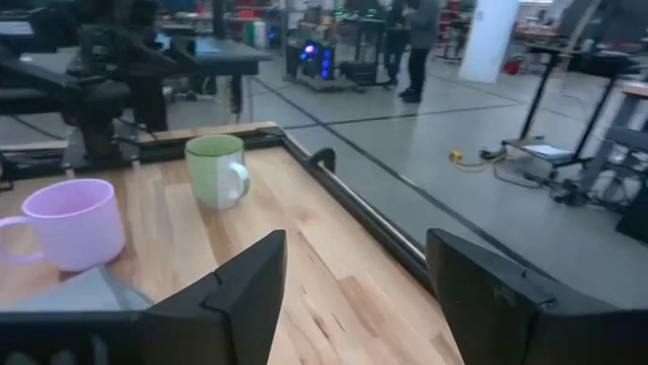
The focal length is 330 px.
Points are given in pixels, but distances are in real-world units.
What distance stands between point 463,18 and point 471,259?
278.07 inches

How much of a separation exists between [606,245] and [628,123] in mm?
921

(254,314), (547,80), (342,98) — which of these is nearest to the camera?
(254,314)

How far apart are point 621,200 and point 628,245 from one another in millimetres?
541

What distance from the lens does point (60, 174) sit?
600mm

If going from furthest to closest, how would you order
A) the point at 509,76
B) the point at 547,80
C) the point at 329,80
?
the point at 509,76, the point at 329,80, the point at 547,80

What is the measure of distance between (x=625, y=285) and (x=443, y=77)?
4900 millimetres

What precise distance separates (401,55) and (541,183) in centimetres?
301.0

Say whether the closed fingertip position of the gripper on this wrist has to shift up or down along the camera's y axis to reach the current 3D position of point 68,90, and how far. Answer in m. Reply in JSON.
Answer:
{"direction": "up", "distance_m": 0.179}

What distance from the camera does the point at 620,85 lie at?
8.242 feet

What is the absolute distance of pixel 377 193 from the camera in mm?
2381

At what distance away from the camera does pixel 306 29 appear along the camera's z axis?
523.0 cm

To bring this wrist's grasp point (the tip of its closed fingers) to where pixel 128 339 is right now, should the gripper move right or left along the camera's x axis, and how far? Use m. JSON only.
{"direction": "left", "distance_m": 0.032}

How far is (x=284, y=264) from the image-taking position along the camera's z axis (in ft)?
0.328

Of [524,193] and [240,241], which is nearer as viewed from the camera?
[240,241]

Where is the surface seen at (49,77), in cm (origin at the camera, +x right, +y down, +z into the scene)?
(-49.0, -18.8, 57.7)

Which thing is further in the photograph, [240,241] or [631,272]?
[631,272]

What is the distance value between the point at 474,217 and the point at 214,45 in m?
1.865

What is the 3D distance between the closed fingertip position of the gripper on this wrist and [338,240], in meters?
0.393

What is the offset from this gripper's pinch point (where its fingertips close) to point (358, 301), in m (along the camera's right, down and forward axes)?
(0.030, 0.124, 0.288)

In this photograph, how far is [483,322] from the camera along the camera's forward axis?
7.4 cm

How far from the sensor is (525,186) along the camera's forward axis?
264.5 centimetres

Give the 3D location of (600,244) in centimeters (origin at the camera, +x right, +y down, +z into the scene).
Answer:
(169.7, 37.4, 200.1)

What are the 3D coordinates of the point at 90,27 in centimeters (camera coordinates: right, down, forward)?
(-30.3, -20.1, 42.0)

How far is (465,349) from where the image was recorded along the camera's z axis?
8.3 centimetres

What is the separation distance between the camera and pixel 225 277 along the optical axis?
0.236 ft

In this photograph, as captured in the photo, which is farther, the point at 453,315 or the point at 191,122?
the point at 191,122
